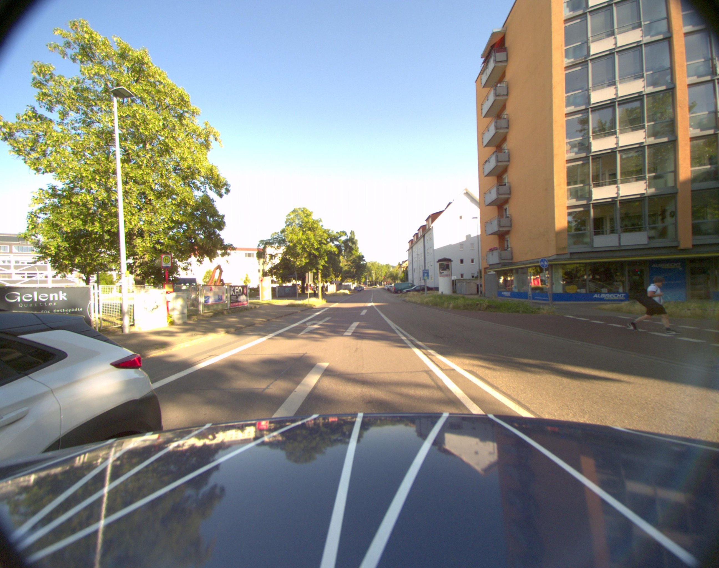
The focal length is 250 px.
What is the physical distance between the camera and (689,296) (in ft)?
47.4

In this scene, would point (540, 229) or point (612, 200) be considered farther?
point (540, 229)

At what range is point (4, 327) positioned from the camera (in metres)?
6.62

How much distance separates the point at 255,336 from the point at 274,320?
4.51 metres

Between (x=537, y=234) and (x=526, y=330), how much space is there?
1225cm

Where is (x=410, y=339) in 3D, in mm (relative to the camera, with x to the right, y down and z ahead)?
(1542, 1622, 7835)

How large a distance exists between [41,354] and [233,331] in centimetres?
967

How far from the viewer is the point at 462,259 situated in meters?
49.9

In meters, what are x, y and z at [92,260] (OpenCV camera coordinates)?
(-12.92, -1.29, 12.15)

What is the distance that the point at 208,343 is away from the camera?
857 centimetres

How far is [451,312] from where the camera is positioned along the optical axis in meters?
14.8

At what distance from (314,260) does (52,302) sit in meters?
19.1

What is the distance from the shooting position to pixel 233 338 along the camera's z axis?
927cm

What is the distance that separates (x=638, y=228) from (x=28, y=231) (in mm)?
30104

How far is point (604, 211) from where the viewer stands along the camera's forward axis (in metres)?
15.5

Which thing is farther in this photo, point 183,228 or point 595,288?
point 595,288

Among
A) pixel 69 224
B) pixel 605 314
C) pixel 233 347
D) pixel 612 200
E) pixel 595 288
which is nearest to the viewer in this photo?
pixel 233 347

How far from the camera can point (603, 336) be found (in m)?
7.94

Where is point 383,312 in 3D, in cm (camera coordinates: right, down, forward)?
(143, 160, 1598)

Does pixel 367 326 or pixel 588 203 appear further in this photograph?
pixel 588 203

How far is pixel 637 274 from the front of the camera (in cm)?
1753

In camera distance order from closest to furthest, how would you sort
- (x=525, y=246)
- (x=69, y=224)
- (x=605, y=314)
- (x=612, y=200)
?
(x=69, y=224) → (x=605, y=314) → (x=612, y=200) → (x=525, y=246)

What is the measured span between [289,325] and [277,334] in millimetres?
2411
